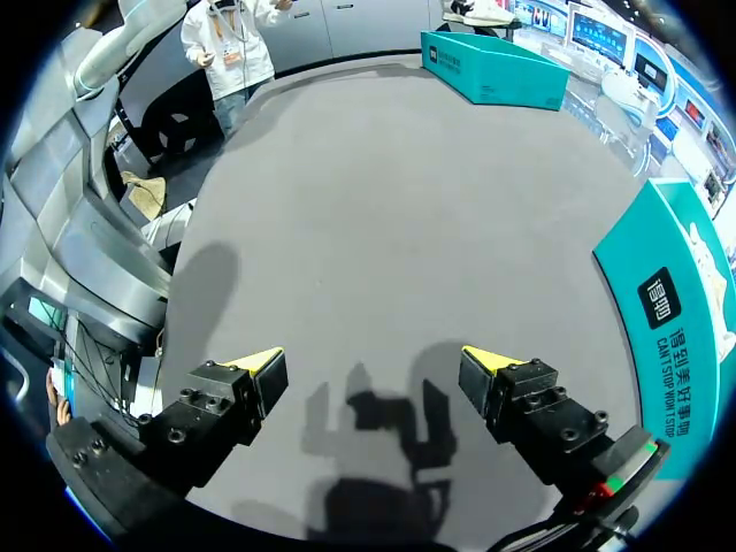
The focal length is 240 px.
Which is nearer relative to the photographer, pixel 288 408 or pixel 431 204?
pixel 288 408

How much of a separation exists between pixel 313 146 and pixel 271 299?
0.290 metres

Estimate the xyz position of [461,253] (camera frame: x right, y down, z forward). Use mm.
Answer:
(97, -12, 255)

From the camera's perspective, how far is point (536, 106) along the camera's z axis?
42.5 centimetres

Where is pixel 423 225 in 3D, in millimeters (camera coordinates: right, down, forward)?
(59, -45, 279)

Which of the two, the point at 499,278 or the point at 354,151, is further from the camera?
the point at 354,151

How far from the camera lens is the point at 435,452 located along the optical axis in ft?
0.527

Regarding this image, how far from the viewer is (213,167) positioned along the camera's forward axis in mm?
435

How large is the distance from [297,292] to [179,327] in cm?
19.0

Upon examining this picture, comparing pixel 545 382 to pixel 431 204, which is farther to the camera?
pixel 431 204

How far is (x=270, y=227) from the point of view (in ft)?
1.016

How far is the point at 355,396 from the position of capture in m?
0.196

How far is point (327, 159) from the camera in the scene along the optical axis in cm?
36.9

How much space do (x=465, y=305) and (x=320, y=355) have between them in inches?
5.87

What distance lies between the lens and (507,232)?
10.26 inches

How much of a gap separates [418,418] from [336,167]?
1.138 feet

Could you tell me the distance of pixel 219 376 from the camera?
2.65 inches

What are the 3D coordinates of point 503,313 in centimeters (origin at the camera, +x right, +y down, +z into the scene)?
(13.0, 4.9, 21.6)

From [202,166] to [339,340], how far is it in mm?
2405

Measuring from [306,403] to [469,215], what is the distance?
10.82 inches

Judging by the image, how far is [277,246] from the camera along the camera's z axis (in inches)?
11.47

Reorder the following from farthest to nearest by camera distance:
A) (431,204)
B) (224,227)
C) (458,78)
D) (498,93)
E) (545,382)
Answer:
1. (458,78)
2. (498,93)
3. (224,227)
4. (431,204)
5. (545,382)

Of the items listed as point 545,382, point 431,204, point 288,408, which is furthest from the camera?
point 431,204
